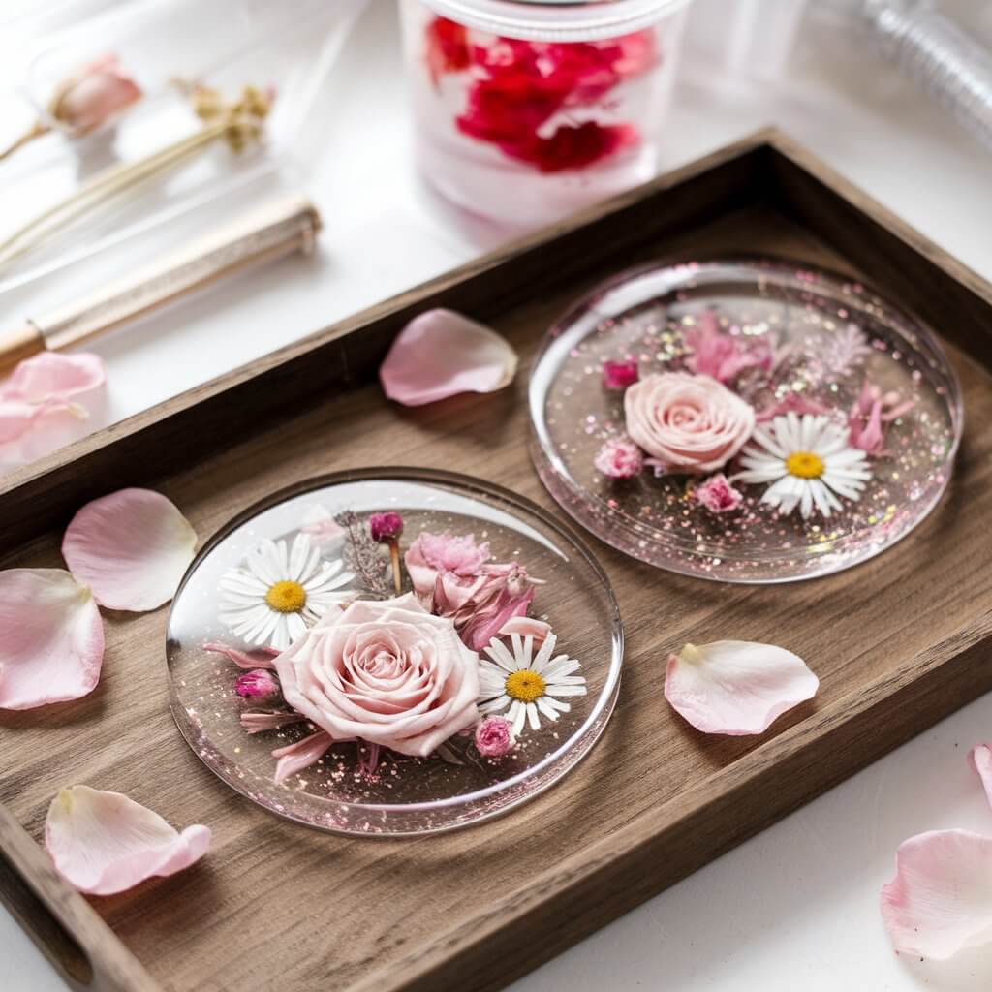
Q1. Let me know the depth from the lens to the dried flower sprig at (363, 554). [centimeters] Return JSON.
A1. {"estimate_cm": 51.4}

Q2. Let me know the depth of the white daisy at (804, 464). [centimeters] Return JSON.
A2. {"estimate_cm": 54.0}

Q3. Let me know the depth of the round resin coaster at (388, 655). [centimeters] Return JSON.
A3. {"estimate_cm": 48.6}

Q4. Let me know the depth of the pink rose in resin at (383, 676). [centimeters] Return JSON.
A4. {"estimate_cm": 48.2}

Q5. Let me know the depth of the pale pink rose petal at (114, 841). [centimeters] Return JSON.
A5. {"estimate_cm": 46.6}

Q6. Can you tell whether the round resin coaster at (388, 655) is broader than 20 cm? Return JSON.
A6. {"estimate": false}

